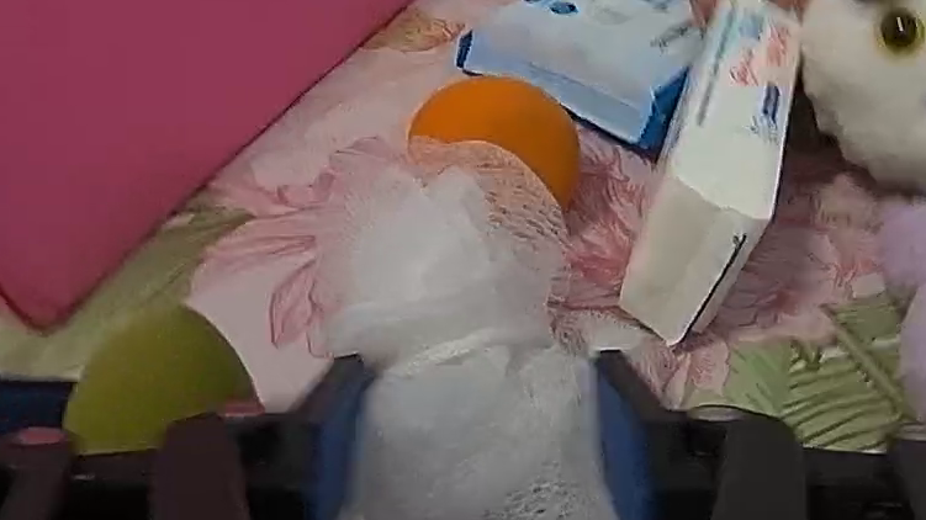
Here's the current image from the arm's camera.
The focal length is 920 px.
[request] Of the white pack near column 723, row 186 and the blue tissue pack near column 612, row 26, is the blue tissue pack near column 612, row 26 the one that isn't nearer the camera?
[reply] yes
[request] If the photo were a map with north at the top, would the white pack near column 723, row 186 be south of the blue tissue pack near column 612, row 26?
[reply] yes
